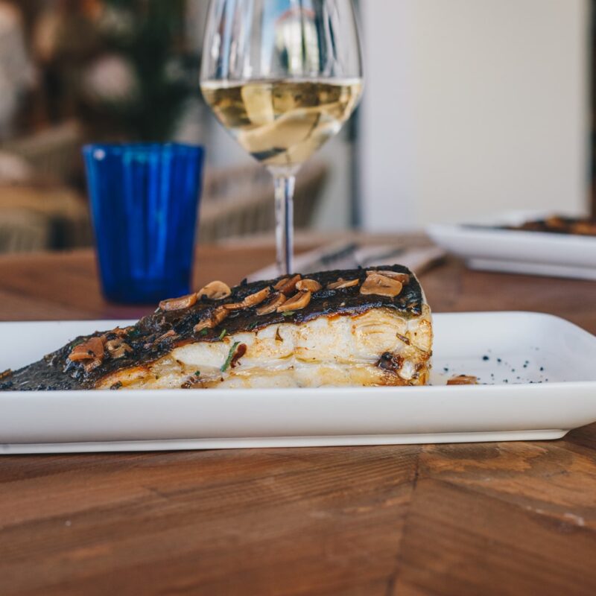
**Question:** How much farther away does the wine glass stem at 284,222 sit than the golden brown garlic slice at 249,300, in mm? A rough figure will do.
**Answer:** 174

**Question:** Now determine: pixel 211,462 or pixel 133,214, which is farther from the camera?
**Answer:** pixel 133,214

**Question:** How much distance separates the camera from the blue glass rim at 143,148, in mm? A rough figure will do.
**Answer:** 862

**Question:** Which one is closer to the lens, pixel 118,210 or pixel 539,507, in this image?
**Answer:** pixel 539,507

